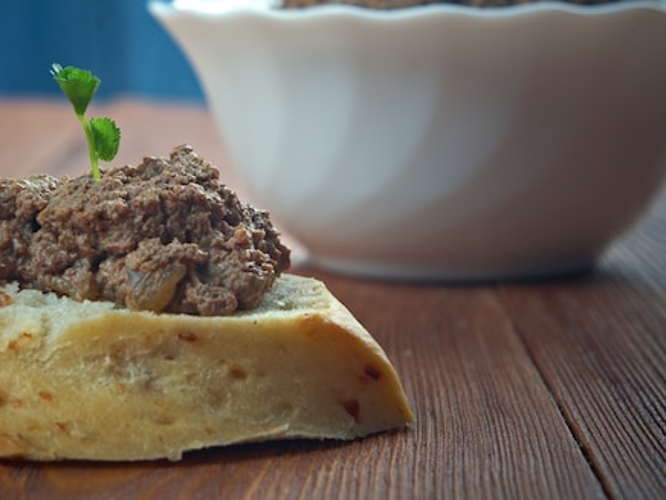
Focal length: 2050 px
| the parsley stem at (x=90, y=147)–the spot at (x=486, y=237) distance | 15.2 cm. |
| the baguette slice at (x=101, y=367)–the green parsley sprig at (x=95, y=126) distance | 4.7 cm. |
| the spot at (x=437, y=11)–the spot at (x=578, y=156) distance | 5.2 cm. |
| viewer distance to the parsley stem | 38.1 cm. |
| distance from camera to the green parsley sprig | 38.0 cm. |
